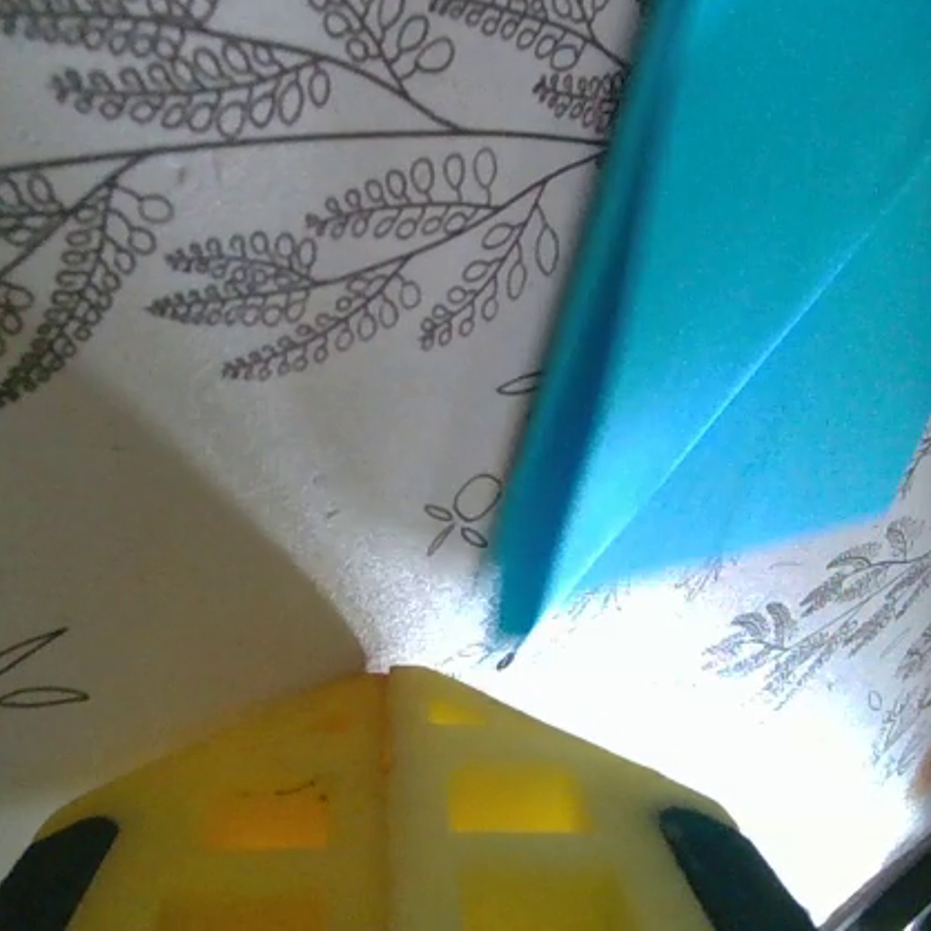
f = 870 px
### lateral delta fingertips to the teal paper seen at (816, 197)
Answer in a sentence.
Taken left-right from the claw, the teal paper is located 2 inches right.

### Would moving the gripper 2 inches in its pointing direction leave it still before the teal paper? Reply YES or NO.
NO.

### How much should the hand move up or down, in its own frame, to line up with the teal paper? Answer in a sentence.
The vertical component of the teal paper's offset from the gripper axis, in the wrist image, is 2 inches up.

